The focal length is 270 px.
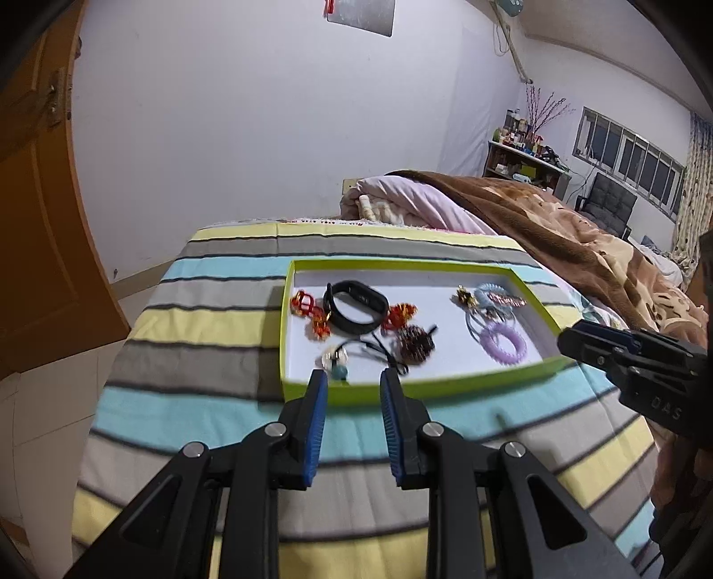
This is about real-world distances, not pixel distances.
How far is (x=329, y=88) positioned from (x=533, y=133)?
2.032m

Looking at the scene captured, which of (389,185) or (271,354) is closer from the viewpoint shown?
(271,354)

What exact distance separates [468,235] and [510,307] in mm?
201

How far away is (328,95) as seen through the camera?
1005mm

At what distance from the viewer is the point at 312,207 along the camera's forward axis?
4.477 feet

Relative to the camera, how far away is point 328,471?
154 millimetres

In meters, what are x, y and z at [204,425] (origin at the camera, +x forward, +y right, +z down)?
(0.163, -0.106, 0.085)

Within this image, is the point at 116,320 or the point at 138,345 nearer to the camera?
the point at 138,345

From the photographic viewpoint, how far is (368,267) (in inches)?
11.60

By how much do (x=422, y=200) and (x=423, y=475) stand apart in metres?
0.651

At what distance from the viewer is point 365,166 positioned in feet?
4.551

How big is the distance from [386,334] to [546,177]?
2503mm

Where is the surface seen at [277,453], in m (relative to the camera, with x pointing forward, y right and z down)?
(0.072, -0.022, 0.044)

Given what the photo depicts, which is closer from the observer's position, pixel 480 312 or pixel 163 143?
pixel 480 312

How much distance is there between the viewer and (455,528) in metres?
0.042

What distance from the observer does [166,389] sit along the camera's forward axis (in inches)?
6.95

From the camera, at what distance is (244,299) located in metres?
0.271
